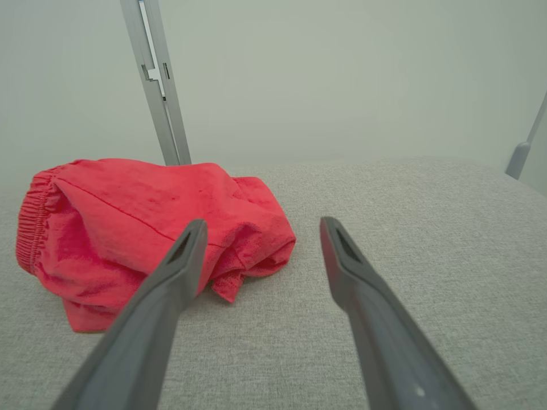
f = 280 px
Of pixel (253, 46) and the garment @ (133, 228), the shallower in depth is the garment @ (133, 228).
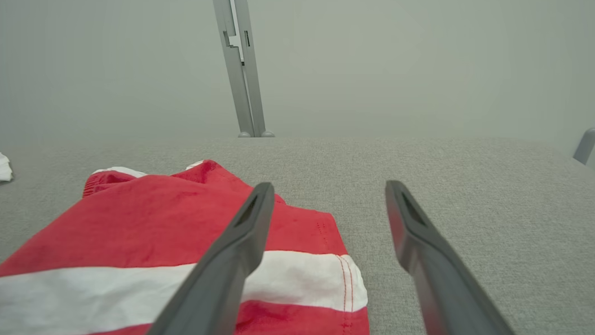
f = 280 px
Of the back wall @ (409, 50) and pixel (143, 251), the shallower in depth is pixel (143, 251).
